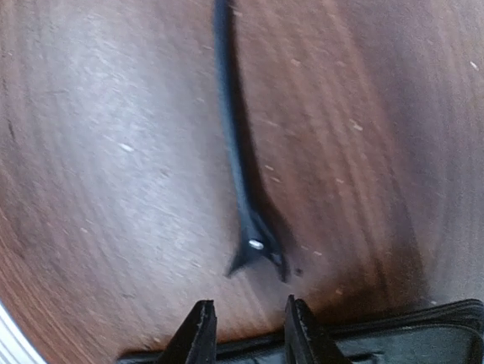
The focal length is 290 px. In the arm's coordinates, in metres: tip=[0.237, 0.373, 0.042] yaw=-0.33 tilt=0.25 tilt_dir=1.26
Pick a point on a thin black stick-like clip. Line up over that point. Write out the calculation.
Thin black stick-like clip: pixel (259, 241)
Where the gripper would land: (249, 272)
Gap right in the image ≈ 0.004 m
Gap up in the image ≈ 0.015 m
Image right, in the arm's axes = (cos(yaw), sin(yaw)) = (cos(-0.33), sin(-0.33)) = (0.946, -0.324)
Image up, in the arm's axes = (-sin(yaw), cos(yaw)) = (0.324, 0.946)
Move = gap right × image right + gap up × image up = 0.004 × (0.946, -0.324) + 0.015 × (0.324, 0.946) = (0.009, 0.013) m
Goal = tip + move = (0.237, 0.373) + (0.009, 0.013) = (0.246, 0.386) m
Distance to move = √(0.009² + 0.013²) = 0.016 m
Lined up to begin with (within 0.02 m)? 0.016 < 0.02, so yes
